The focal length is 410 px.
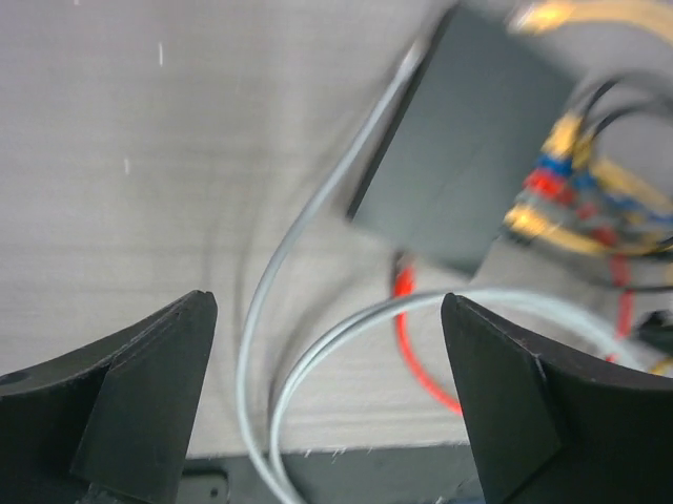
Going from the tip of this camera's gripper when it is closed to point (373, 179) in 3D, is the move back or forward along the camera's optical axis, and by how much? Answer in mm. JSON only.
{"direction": "forward", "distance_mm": 118}

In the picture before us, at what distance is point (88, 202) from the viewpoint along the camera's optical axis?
26.4cm

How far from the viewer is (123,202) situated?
0.268 m

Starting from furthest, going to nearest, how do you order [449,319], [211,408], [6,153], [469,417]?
[211,408] → [6,153] → [449,319] → [469,417]

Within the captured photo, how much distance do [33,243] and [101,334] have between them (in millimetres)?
74

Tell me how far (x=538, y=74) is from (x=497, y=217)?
0.319 feet

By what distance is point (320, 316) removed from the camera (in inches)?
12.07

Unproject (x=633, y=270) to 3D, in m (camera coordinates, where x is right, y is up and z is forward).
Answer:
(0.247, -0.013, 0.341)

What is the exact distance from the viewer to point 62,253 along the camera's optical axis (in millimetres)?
268

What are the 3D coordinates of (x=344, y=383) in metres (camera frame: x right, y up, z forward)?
(0.005, -0.101, 0.321)

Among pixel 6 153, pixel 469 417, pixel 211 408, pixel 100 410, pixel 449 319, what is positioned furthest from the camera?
pixel 211 408

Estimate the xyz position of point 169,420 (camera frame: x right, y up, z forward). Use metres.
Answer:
(-0.045, -0.044, 0.109)

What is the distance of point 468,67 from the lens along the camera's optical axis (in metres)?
0.260

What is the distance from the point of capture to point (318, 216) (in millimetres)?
290

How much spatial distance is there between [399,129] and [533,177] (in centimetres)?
10.8

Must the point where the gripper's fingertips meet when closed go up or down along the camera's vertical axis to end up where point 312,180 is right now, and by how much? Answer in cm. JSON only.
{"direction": "up", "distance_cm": 6.9}

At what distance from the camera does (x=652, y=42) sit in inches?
11.90

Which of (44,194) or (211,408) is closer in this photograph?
(44,194)

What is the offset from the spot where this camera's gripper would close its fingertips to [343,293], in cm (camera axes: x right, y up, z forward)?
(0.8, -1.1, 15.6)

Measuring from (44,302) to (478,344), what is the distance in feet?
0.933

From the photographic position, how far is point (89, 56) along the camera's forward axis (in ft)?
0.811

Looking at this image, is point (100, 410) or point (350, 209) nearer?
point (100, 410)

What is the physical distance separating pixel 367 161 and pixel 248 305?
0.132 metres

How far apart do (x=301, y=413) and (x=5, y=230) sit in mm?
238

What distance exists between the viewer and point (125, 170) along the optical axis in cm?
26.4

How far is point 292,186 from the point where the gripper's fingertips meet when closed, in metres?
0.151

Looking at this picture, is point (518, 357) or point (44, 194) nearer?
point (518, 357)
